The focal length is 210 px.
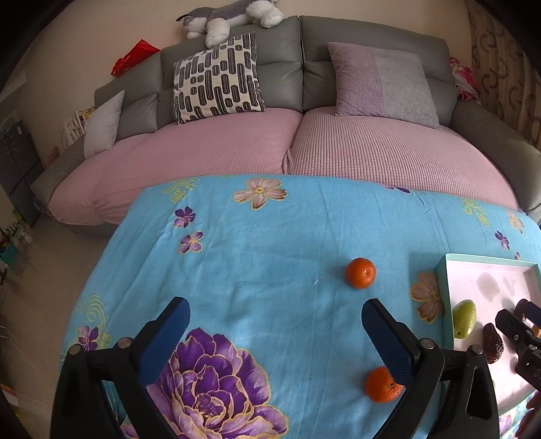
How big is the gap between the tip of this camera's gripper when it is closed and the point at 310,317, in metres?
0.101

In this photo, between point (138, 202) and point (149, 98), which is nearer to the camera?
point (138, 202)

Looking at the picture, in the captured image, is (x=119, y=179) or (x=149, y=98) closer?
(x=119, y=179)

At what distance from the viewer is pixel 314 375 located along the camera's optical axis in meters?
0.167

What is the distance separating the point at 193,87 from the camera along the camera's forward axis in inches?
23.74

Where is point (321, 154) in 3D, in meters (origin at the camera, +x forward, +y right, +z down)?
(0.427, 0.105, -0.186)

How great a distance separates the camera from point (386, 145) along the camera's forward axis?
16.40 inches

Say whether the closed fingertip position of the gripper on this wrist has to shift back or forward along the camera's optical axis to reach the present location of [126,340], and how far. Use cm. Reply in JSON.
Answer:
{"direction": "back", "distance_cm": 6.9}

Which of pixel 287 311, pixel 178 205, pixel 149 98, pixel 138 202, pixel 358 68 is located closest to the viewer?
pixel 287 311

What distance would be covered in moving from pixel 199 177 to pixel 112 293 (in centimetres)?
27.7

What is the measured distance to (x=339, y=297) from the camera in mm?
219

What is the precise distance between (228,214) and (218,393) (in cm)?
24.7

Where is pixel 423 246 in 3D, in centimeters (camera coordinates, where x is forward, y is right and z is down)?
(24.2, 21.3, 1.1)

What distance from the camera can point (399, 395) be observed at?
12.4 centimetres

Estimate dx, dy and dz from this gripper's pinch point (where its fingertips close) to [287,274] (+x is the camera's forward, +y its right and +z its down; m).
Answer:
(0.114, 0.016, 0.008)

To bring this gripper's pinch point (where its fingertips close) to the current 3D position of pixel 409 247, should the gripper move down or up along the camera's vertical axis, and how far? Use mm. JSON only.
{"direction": "up", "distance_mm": 22}

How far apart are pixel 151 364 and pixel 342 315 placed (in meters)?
0.192

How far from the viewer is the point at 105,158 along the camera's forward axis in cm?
72.3

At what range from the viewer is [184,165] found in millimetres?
475

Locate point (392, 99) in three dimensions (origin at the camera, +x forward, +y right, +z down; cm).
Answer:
(48.7, 39.0, -45.9)

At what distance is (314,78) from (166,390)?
3.318 ft

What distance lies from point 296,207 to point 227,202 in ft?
0.371

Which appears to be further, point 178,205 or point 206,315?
point 178,205

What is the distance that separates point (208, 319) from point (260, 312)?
61mm

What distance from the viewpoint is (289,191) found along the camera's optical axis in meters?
0.336

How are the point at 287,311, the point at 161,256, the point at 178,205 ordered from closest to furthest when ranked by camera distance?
1. the point at 287,311
2. the point at 161,256
3. the point at 178,205

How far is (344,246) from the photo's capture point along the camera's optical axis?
0.259 meters
